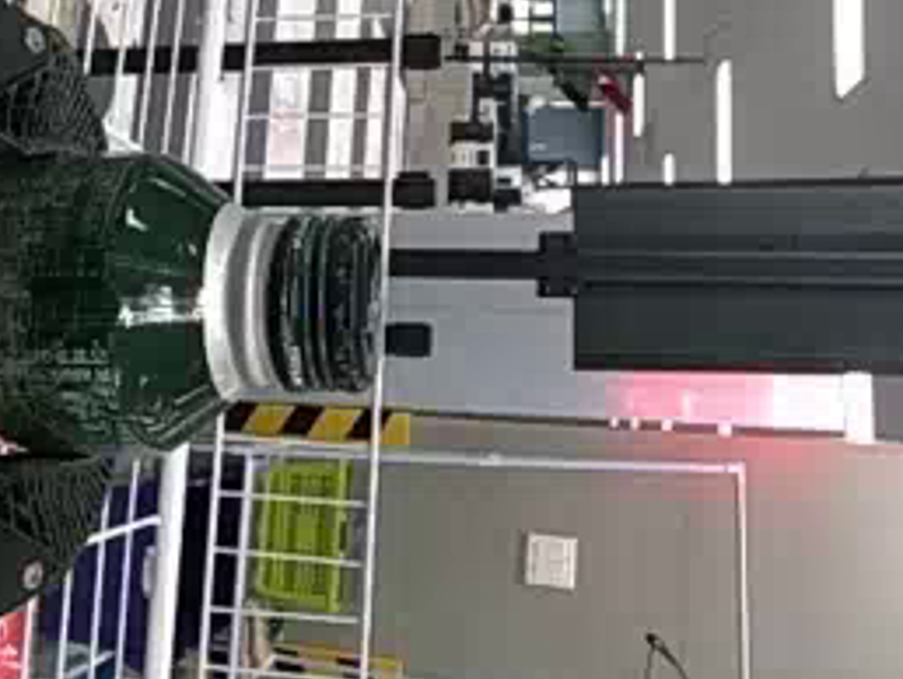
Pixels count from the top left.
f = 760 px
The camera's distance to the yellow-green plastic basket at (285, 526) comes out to 1.688 m.
